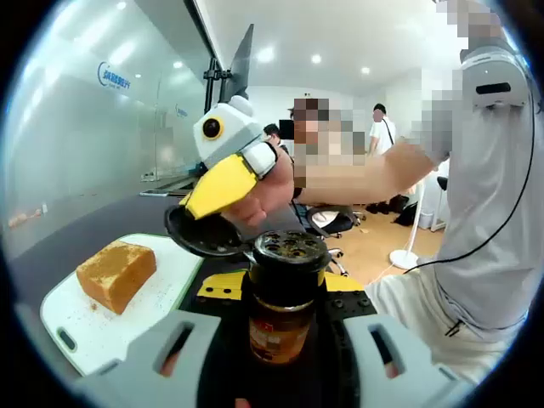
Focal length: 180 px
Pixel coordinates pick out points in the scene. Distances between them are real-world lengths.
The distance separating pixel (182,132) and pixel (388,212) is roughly 125 inches.
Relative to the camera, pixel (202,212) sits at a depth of 4 inches.
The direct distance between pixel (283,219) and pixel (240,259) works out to 8 inches.
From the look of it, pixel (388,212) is 107 inches from the camera.
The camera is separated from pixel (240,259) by 10 inches.
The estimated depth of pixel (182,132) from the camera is 50 inches.
